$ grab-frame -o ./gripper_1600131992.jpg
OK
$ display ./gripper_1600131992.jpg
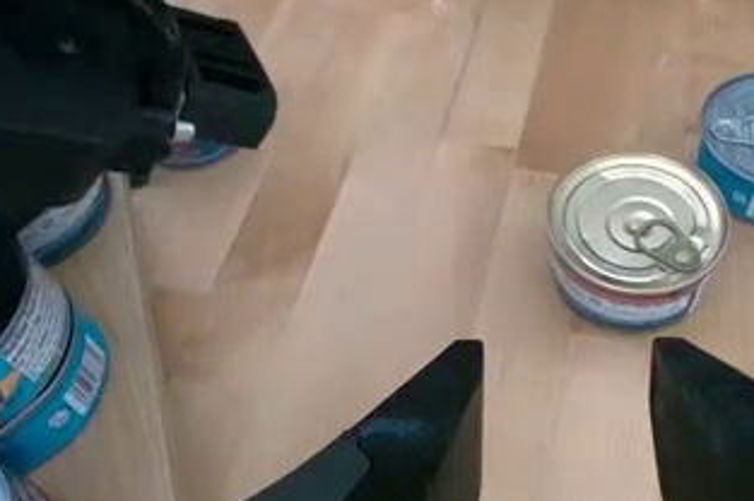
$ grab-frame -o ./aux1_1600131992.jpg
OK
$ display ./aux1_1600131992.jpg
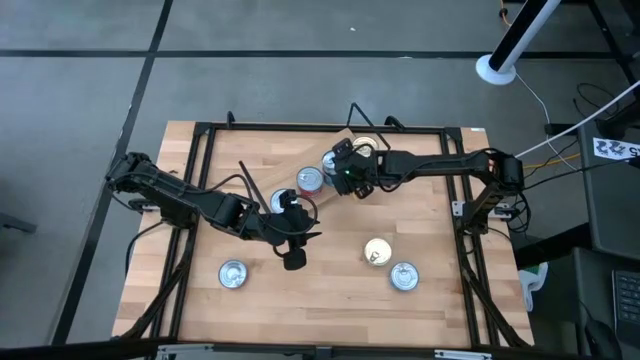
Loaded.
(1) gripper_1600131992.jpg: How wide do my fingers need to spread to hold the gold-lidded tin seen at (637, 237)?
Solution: Approximately 0.081 meters
